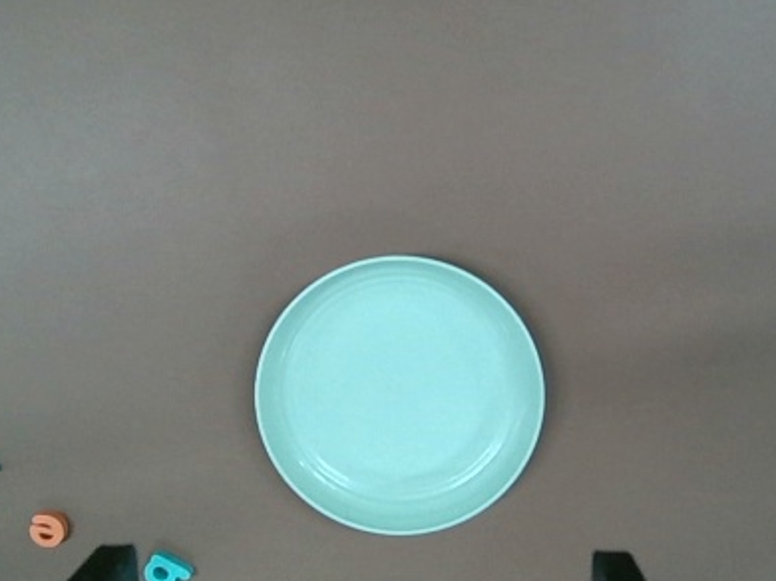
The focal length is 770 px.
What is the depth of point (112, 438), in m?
0.558
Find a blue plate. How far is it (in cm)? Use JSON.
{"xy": [398, 385], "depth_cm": 54.7}
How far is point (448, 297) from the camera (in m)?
0.534
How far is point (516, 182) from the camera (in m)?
0.526
